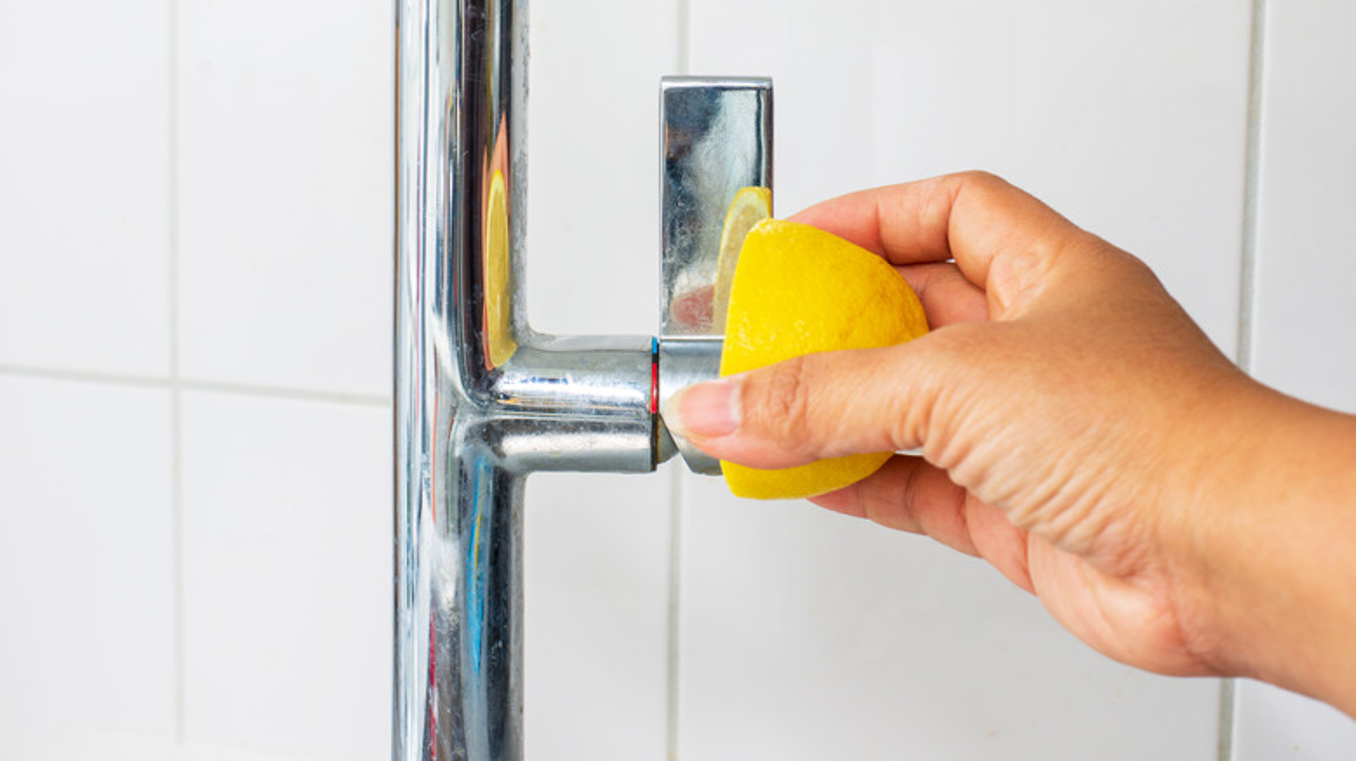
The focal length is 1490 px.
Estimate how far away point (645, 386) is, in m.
0.324
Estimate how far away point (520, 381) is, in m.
0.332
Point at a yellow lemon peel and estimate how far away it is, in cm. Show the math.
Position in the image: (810, 320)
Edge pixels: (793, 497), (821, 230)
Apparent size = sqrt((821 - 793)^2 + (497 - 230)^2) = 268 px
Real size ≈ 5.6 cm
Depth = focal length * real size / apparent size = 1490 * 5.6 / 268 = 31.1 cm
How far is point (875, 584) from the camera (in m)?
0.462
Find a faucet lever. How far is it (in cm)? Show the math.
Position in the image: (696, 223)
Edge pixels: (671, 456), (724, 77)
Apparent size = sqrt((724 - 671)^2 + (456 - 77)^2) = 383 px
Real size ≈ 8.4 cm
Depth = focal length * real size / apparent size = 1490 * 8.4 / 383 = 32.7 cm
